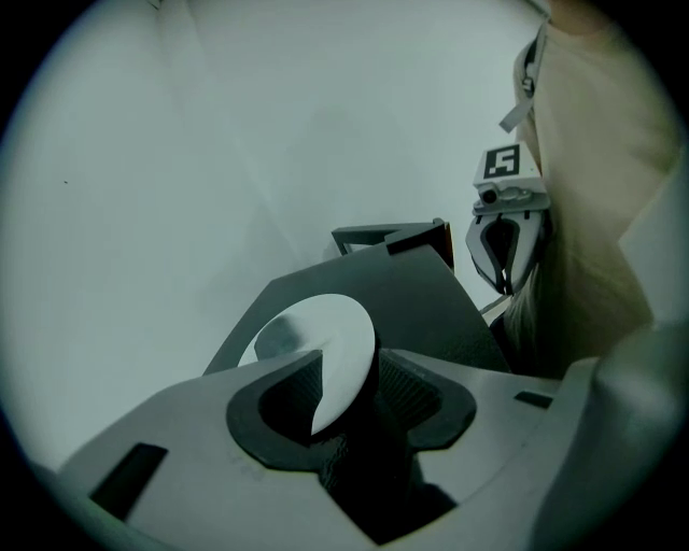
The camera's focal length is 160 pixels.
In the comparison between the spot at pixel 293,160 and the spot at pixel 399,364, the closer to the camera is the spot at pixel 399,364.
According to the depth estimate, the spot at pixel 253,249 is 48.4 centimetres from the camera.
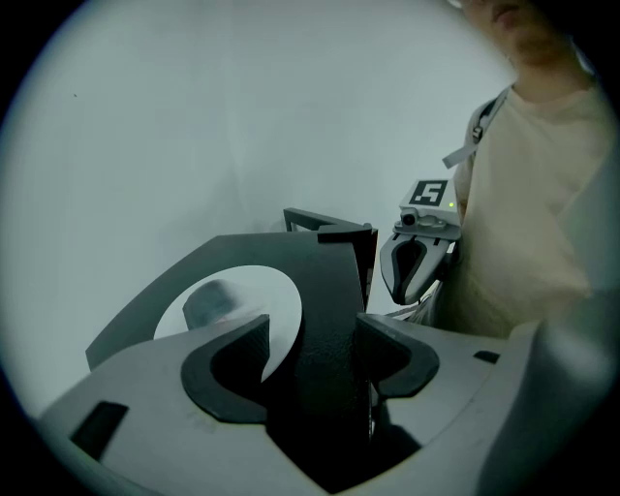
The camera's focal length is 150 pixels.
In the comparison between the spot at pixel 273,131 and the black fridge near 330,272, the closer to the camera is the black fridge near 330,272.
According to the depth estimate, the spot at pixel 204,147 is 38.2 centimetres from the camera.
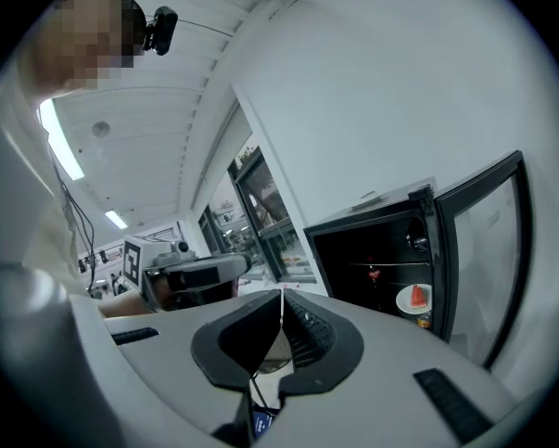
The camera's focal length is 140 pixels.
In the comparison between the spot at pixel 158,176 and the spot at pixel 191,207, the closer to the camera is the spot at pixel 158,176.
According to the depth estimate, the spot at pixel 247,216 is 177.4 centimetres from the camera.
